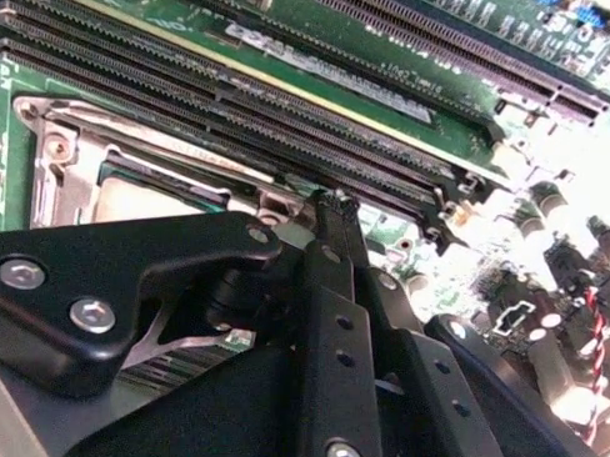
In terms of depth, which comes first from the camera: the point at (453,38) or the point at (483,241)? The point at (453,38)
In terms of depth, which comes first from the camera: the point at (353,361) or the point at (100,194)? The point at (353,361)
In terms of depth, which comes first from the camera: the point at (293,63) or the point at (591,443)? The point at (293,63)
